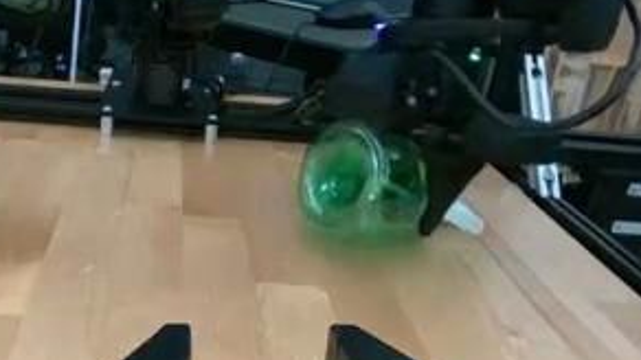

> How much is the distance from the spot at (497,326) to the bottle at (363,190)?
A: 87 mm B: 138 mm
B
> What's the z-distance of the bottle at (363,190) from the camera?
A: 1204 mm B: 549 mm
B
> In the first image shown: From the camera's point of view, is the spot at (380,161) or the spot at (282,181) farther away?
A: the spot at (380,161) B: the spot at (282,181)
B
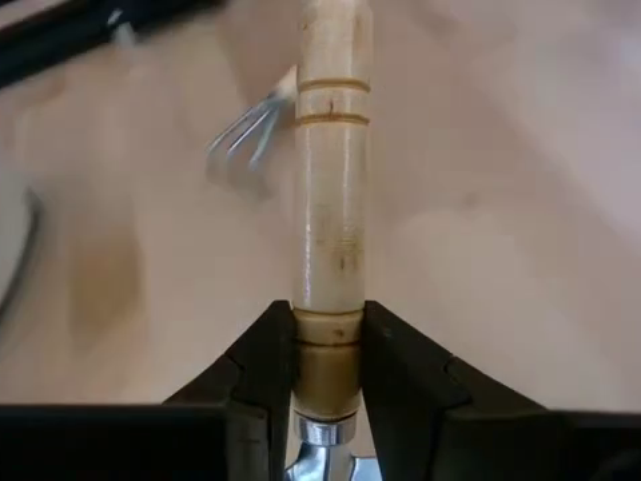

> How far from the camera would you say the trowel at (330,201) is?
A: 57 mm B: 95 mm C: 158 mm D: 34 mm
B
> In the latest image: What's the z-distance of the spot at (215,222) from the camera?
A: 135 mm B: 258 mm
B
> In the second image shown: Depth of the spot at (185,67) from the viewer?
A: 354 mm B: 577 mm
A
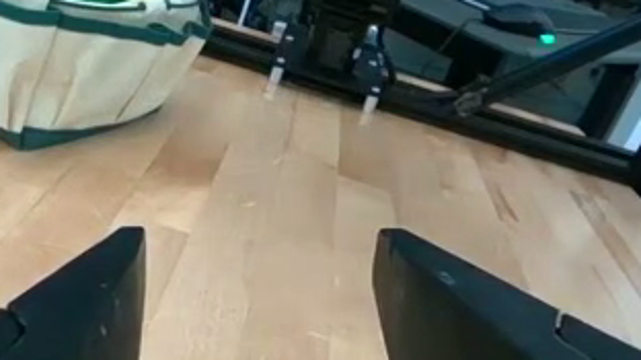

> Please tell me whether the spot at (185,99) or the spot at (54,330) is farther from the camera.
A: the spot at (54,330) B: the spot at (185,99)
B
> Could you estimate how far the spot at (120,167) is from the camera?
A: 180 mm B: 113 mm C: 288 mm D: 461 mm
D
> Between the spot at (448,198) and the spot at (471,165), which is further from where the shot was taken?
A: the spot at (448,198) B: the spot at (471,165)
B
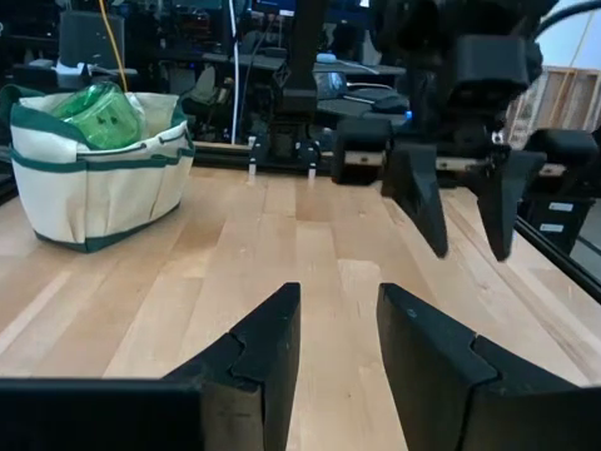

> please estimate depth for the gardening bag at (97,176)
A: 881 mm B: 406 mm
B
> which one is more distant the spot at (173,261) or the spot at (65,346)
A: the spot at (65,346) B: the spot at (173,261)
B
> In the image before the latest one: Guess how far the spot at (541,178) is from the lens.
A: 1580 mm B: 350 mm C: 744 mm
C
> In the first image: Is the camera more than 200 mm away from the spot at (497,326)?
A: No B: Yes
B
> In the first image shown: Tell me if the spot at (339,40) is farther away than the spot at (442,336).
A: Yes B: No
A
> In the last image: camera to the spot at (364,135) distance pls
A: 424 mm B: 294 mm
B
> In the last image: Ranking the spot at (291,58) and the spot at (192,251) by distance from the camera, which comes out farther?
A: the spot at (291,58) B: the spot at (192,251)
A
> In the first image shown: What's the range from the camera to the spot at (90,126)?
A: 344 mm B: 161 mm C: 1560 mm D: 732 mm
D
